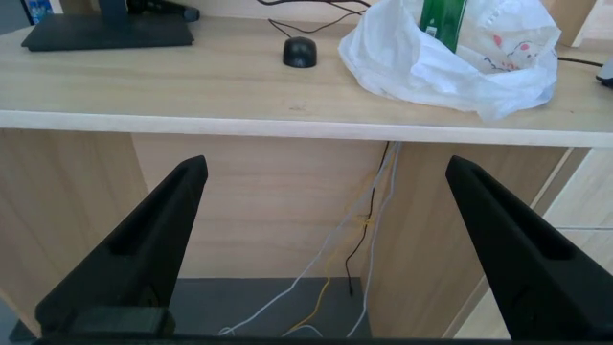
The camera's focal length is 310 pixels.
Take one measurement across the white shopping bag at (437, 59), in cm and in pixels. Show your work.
Real size ≈ 27.6 cm
Opposite edges: (343, 59), (556, 59)
Size in pixels = 556 − 343 = 213 px
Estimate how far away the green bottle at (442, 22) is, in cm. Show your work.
Real size ≈ 5.3 cm
Opposite edges: (421, 17), (460, 26)
Size in pixels = √((460 − 421)² + (26 − 17)²) = 40 px
Depth = focal length × real size ÷ size in pixels = 310 × 5.3 ÷ 40 = 41.1 cm
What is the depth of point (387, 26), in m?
0.362
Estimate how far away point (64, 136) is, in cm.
56.9
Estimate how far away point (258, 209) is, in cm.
98.0
